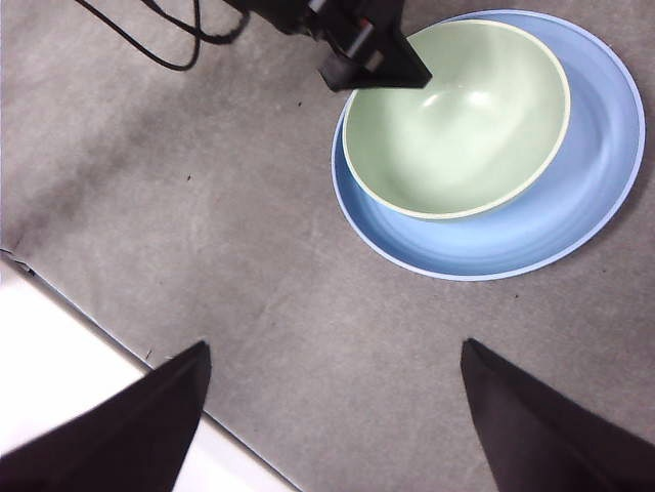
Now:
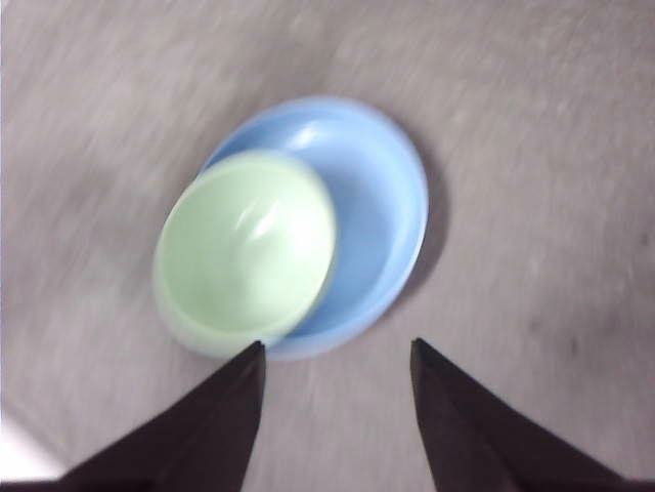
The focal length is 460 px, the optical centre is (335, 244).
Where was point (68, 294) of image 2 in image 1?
[98, 176]
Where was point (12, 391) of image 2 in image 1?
[46, 259]
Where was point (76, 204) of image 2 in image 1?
[106, 100]
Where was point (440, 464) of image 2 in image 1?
on the gripper
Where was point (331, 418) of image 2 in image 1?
[330, 260]
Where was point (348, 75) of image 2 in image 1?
out of view
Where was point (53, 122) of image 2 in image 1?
[87, 33]
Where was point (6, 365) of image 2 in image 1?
[41, 238]
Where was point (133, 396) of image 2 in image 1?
[156, 254]
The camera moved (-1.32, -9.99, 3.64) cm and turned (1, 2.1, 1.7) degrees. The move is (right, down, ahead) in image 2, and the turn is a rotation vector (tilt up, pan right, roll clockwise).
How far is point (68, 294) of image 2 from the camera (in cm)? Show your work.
In image 1: (98, 176)
Lens distortion: small
Without the rotation = (98, 176) rotated by (-1, -2.1, -1.7) degrees = (75, 190)
Disparity in y = 190 − 294 = -104 px
Pixels from centre = 190 − 244 = -54 px
Depth = (focal length × move down − pixels from centre × move ahead) ÷ disparity = (460 × (-9.99) − (-54) × 3.64) ÷ (-104) = (-4595.4 − (-196.56)) ÷ (-104) = -4398.84 ÷ (-104) = 42.3 cm
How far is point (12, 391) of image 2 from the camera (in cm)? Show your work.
In image 1: (46, 259)
Lens distortion: small
Without the rotation = (46, 259) rotated by (-1, -2.1, -1.7) degrees = (22, 277)
Disparity in y = 277 − 391 = -114 px
Pixels from centre = 277 − 244 = 33 px
Depth = (focal length × move down − pixels from centre × move ahead) ÷ disparity = (460 × (-9.99) − 33 × 3.64) ÷ (-114) = (-4595.4 − 120.12) ÷ (-114) = -4715.52 ÷ (-114) = 41.4 cm
